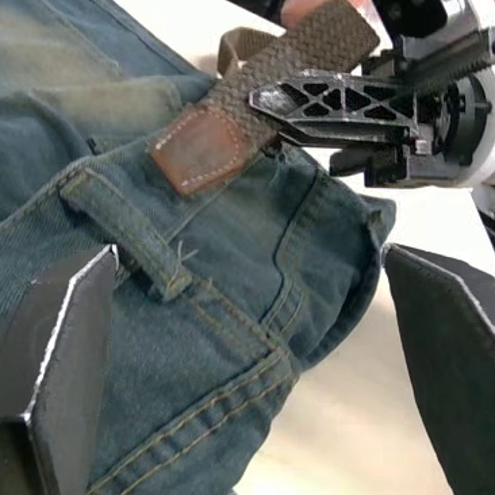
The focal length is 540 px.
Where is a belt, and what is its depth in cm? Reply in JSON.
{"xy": [207, 145], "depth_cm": 23.5}
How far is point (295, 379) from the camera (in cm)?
22.4
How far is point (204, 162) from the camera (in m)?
0.23
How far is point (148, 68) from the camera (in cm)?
39.0
